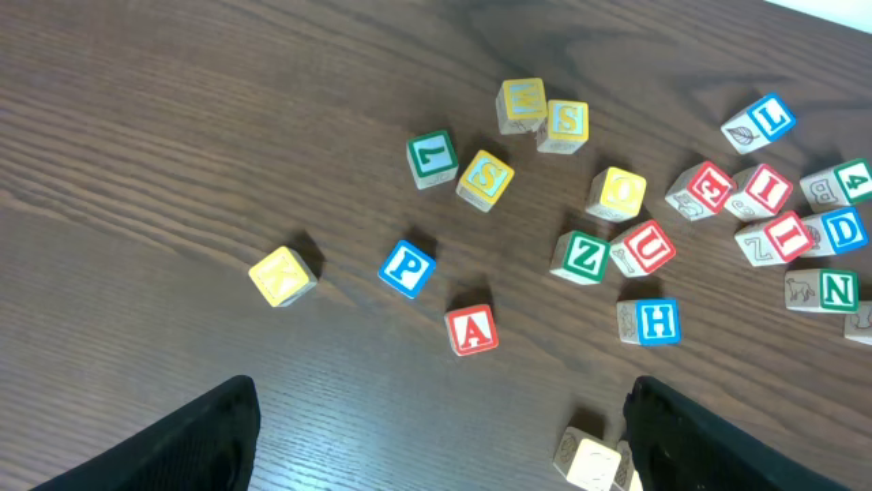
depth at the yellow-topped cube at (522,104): 323 millimetres.
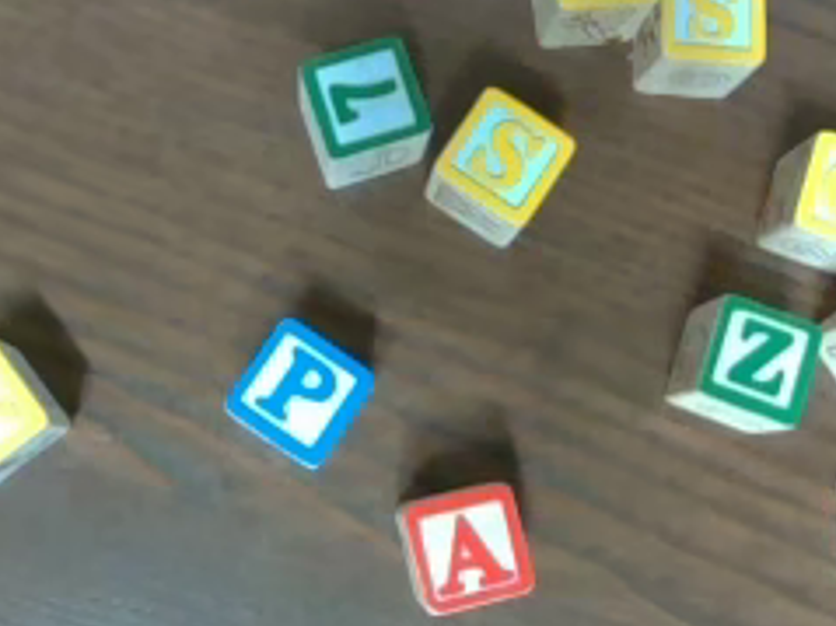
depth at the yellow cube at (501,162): 314 millimetres.
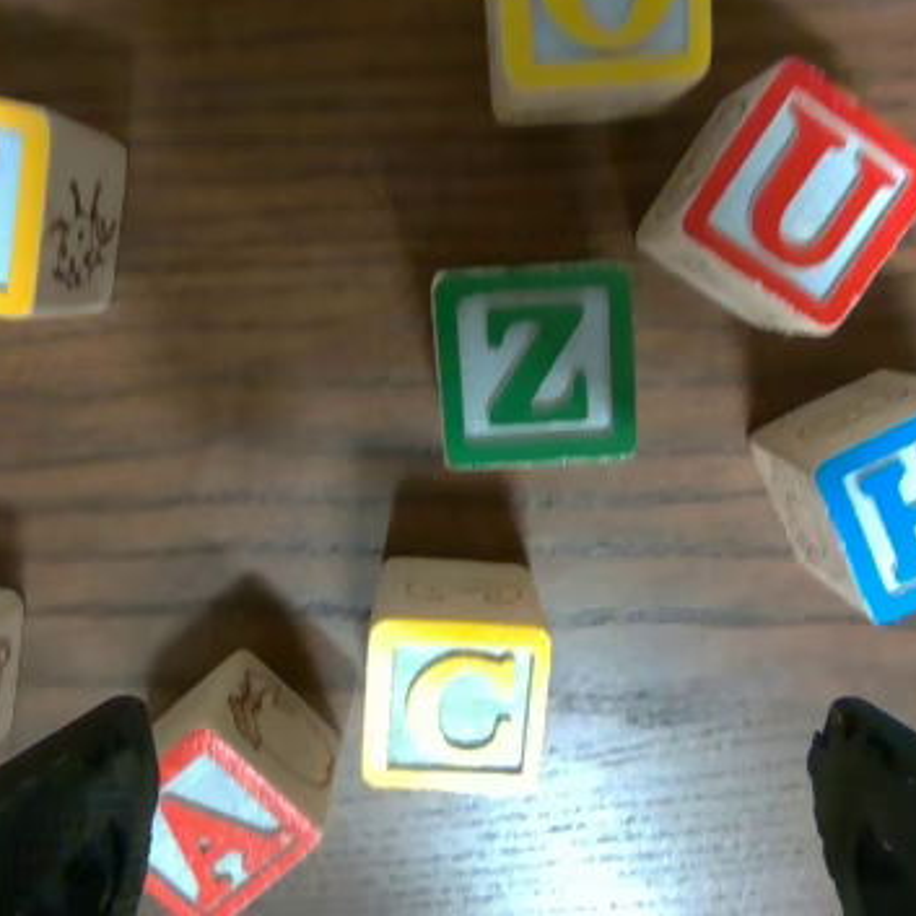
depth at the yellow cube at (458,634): 134 millimetres.
